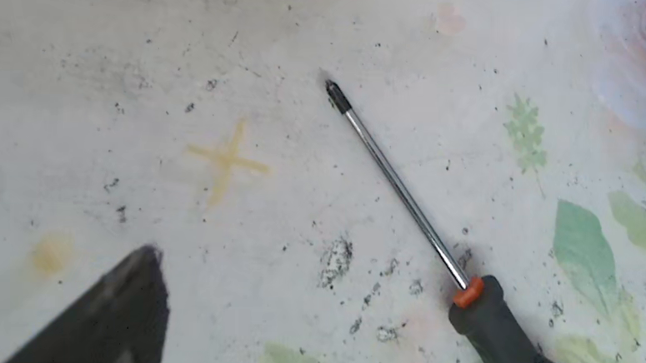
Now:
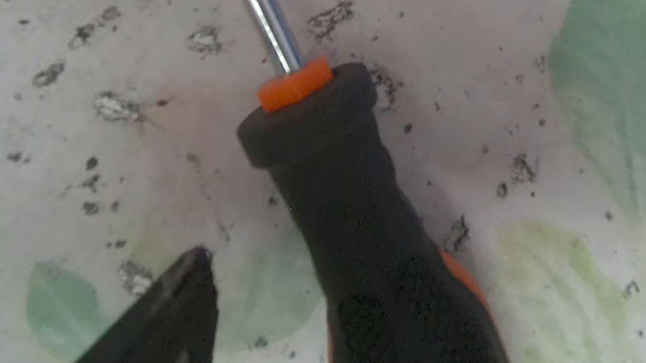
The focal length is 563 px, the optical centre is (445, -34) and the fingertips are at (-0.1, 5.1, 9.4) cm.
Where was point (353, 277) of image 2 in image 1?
out of view
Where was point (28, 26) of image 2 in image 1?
[344, 304]
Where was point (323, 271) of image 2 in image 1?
out of view
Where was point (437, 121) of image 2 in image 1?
[516, 296]
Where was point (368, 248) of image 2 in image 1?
[515, 356]
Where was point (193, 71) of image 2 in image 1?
[413, 304]
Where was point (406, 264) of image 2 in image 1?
[535, 358]
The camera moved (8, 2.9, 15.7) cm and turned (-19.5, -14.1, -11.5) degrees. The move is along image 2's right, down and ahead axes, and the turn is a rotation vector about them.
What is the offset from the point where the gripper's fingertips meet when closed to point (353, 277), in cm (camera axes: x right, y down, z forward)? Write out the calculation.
Same point in image 1: out of view, so can't triangulate
Depth ≈ 9.6 cm
Right of the camera ≈ -1.6 cm
Down from the camera ≈ 5.0 cm
From the fingertips = (right, down, depth) - fingertips = (-1.6, 5.0, 9.6) - (-0.1, 5.1, 9.4) = (-1.5, -0.1, 0.2) cm
Is that point where the fingertips would close? yes
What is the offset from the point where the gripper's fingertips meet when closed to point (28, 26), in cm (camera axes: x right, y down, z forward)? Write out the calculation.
Same point in image 1: (344, 304)
Lens distortion: small
Corrected for the turn = (344, 304) rotated by (19.5, 14.1, 11.5) degrees = (449, 67)
Disparity in x = 449 - 28 = 421 px
Pixels from centre = 449 - 445 = 4 px
Depth = (focal length × move right - pixels from centre × move ahead) / disparity = (563 × 8 - 4 × 15.7) / 421 = (4504 - 62.8) / 421 = 4441.2 / 421 = 10.5 cm
Right of the camera = (x - centre x) × depth / focal length = (28 - 445) × 10.5 / 563 = -7.8 cm
Down from the camera = (y - centre y) × depth / focal length = (26 - (-34)) × 10.5 / 563 = 1.1 cm
From the fingertips = (right, down, depth) - fingertips = (-7.8, 1.1, 10.5) - (-0.1, 5.1, 9.4) = (-7.7, -4.0, 1.1) cm
Is that point where the fingertips would close? no
